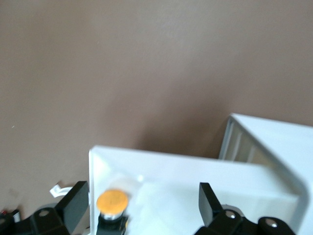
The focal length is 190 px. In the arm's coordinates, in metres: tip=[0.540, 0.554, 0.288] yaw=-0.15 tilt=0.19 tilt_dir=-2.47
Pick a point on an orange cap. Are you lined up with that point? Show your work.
Orange cap: pixel (112, 201)
Where the gripper would land: (168, 112)
Offset right in the image ≈ -0.063 m
Offset up in the image ≈ -0.079 m
Image right, in the arm's axes = (cos(yaw), sin(yaw)) = (cos(-0.15), sin(-0.15)) = (0.989, -0.149)
Image up, in the arm's axes = (-sin(yaw), cos(yaw)) = (0.149, 0.989)
Move = offset right × image right + offset up × image up = -0.063 × (0.989, -0.149) + (-0.079) × (0.149, 0.989) = (-0.074, -0.069) m
Target = tip + move = (0.540, 0.554) + (-0.074, -0.069) = (0.466, 0.485) m
Length of the move = √((-0.074)² + (-0.069)²) = 0.101 m
Lined up (within 0.02 m)? 0.101 ≥ 0.02, so no
